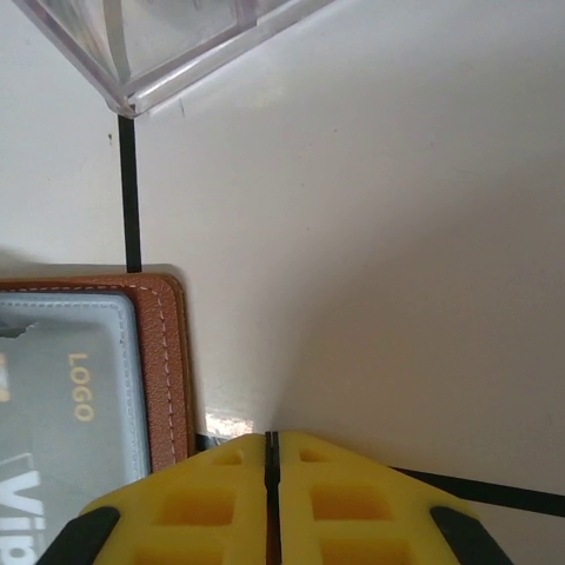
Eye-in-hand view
[INFO] the brown card holder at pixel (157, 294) sideways distance from gripper: Left by 1in.
[INFO] the brown card holder depth: 4in.
